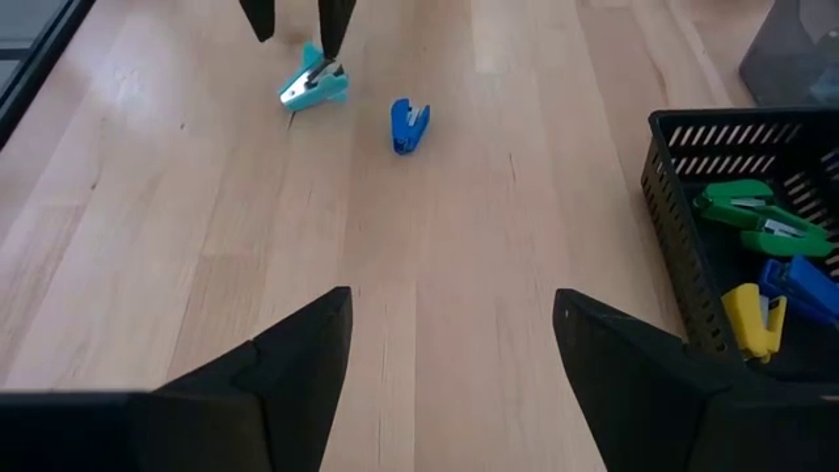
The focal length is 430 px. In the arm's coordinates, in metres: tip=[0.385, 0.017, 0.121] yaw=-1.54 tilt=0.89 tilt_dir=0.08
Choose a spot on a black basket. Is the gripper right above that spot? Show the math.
Black basket: at (767, 144)
Where the gripper would land: (455, 399)
Offset right in the picture ≈ 0.195 m
Offset up in the picture ≈ 0.138 m
Picture right, in the arm's axes = (cos(yaw), sin(yaw)) = (cos(-1.54), sin(-1.54)) = (0.031, -1.000)
Picture up, in the arm's axes = (-sin(yaw), cos(yaw)) = (1.000, 0.031)
Move = offset right * picture right + offset up * picture up = 0.195 * (0.031, -1.000) + 0.138 * (1.000, 0.031) = (0.144, -0.191) m
Target = tip + move = (0.385, 0.017) + (0.144, -0.191) = (0.529, -0.174) m
Length of the move = sqrt(0.144^2 + (-0.191)^2) = 0.239 m
Lined up (within 0.02 m)? 0.239 >= 0.02, so no
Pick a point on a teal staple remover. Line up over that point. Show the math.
Teal staple remover: at (319, 84)
Where the gripper would land: (455, 399)
Offset right in the picture ≈ -0.092 m
Offset up in the picture ≈ 0.219 m
Picture right, in the arm's axes = (cos(yaw), sin(yaw)) = (cos(-1.54), sin(-1.54)) = (0.031, -1.000)
Picture up, in the arm's axes = (-sin(yaw), cos(yaw)) = (1.000, 0.031)
Move = offset right * picture right + offset up * picture up = -0.092 * (0.031, -1.000) + 0.219 * (1.000, 0.031) = (0.216, 0.099) m
Target = tip + move = (0.385, 0.017) + (0.216, 0.099) = (0.601, 0.116) m
Length of the move = sqrt(0.216^2 + 0.099^2) = 0.238 m
Lined up to begin with (within 0.02 m)? 0.238 >= 0.02, so no
